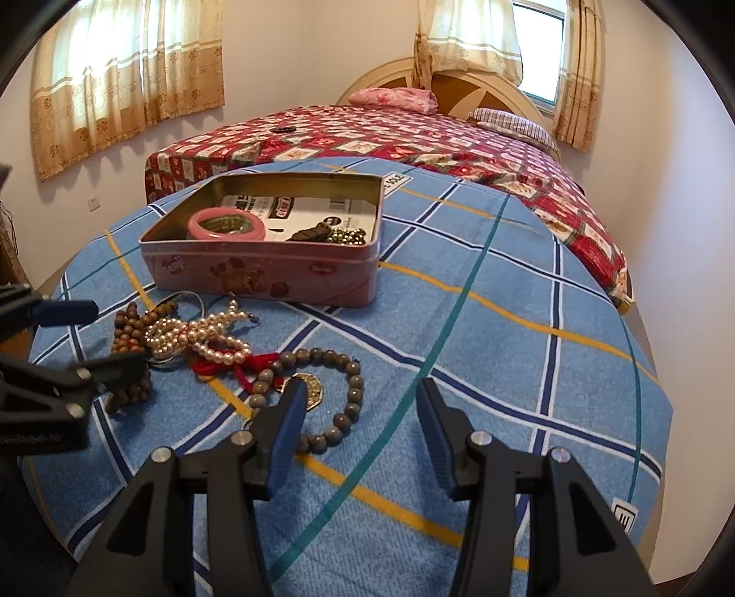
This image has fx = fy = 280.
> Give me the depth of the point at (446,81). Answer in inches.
Roughly 61.6 in.
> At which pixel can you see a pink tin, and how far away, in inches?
(261,273), 7.2 in
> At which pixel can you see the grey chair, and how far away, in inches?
Not in the image.
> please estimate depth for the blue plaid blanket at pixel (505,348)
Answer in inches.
Roughly 6.6 in.
